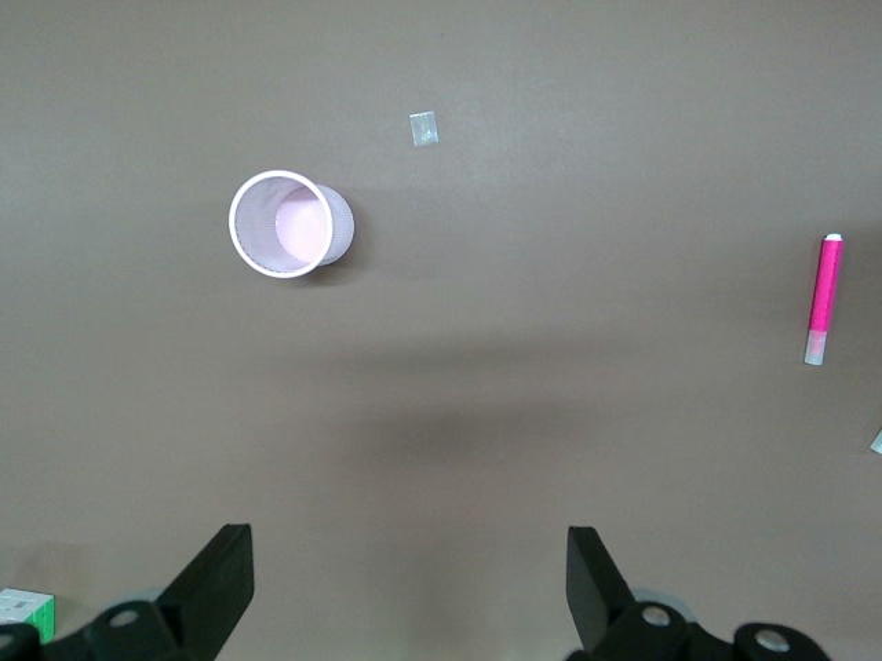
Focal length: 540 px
Operator: Which sideways direction, right or left, would bring the gripper nearer to the pink cup as the camera sees it?
[A] left
[B] right
Robot: [A]
Operator: If a plan requires the pink cup to be right of the gripper in the camera view, is that requirement met?
[A] no
[B] yes
Robot: [A]
